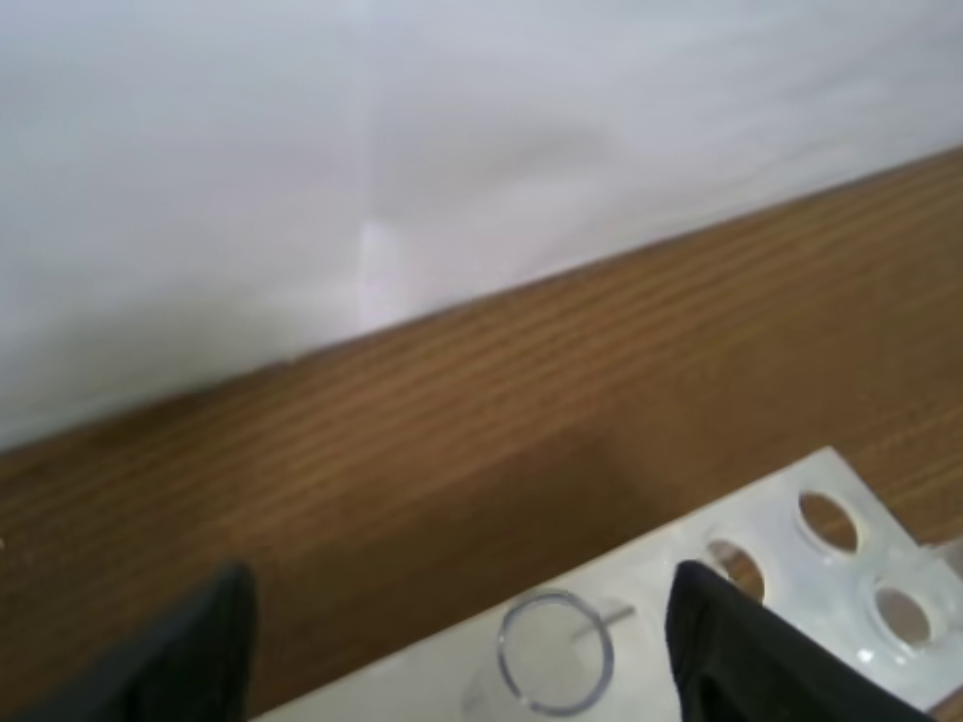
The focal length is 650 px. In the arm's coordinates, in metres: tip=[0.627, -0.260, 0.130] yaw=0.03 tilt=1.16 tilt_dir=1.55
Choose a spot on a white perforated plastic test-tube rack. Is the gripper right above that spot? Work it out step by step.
White perforated plastic test-tube rack: at (821, 580)
Going straight down, the gripper lands at: (444, 667)
Offset right in the image ≈ 0.083 m
Offset up in the image ≈ 0.026 m
Image right, in the arm's axes = (cos(yaw), sin(yaw)) = (cos(0.03), sin(0.03)) = (1.000, 0.030)
Image up, in the arm's axes = (-sin(yaw), cos(yaw)) = (-0.030, 1.000)
Move = offset right · image right + offset up · image up = 0.083 · (1.000, 0.030) + 0.026 · (-0.030, 1.000) = (0.082, 0.028) m
New position = tip + move = (0.627, -0.260) + (0.082, 0.028) = (0.709, -0.232) m
Length of the move = √(0.082² + 0.028²) = 0.087 m
Lined up (within 0.02 m)? 0.087 ≥ 0.02, so no
